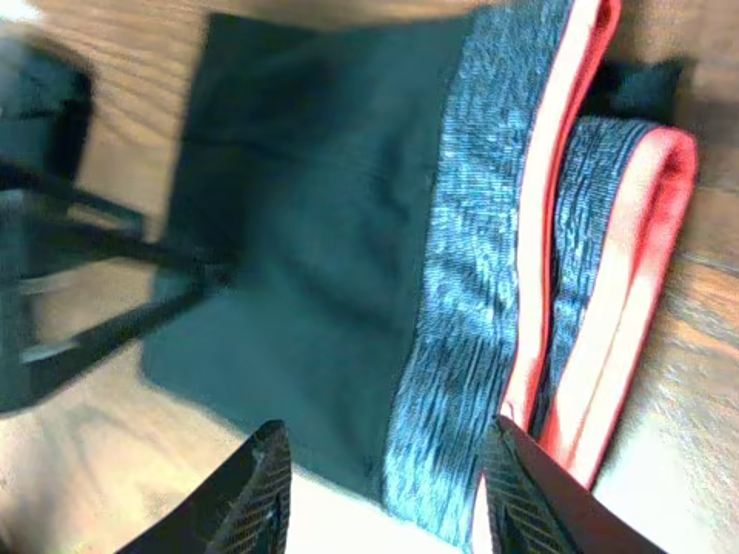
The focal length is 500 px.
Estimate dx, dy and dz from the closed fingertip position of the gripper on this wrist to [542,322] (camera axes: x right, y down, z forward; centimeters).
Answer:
(5.8, -1.9, 7.7)

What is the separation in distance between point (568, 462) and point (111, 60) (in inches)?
15.54

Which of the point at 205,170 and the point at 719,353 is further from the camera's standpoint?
the point at 205,170

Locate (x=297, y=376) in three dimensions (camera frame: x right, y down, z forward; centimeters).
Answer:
(-3.6, 5.1, 25.7)

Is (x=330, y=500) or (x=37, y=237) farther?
(x=330, y=500)

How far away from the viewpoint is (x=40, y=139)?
1.230 feet

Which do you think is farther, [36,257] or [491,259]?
[491,259]

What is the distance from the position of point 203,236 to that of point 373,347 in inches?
5.41

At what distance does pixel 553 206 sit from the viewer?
0.17 m

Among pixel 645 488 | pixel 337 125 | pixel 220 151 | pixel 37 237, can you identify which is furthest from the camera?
pixel 220 151

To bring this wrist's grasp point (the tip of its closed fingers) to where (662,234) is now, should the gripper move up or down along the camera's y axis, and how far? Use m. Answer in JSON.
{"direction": "up", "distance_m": 0.048}

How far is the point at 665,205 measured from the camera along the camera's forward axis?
16.0cm

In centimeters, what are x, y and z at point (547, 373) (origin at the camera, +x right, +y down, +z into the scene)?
(6.4, 3.4, 17.6)

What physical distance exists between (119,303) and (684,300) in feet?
1.13

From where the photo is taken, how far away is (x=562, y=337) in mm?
173

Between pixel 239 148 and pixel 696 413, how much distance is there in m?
0.25

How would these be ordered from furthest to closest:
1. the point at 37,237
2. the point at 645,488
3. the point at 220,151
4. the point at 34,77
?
the point at 34,77 > the point at 220,151 > the point at 645,488 > the point at 37,237

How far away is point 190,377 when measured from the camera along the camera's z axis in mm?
311

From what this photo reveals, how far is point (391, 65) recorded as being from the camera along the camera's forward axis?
23.1cm

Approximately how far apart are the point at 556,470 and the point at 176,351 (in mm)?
289

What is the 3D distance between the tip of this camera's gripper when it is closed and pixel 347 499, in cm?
16.8

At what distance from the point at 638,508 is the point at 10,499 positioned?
519 mm

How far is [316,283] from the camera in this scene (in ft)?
0.82

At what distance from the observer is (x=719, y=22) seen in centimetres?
16.1

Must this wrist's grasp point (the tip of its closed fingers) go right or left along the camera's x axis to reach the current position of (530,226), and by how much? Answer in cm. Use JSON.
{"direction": "right", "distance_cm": 5.3}

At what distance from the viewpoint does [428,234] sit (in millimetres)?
210

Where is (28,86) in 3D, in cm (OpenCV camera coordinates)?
(-25.8, -14.4, 38.2)
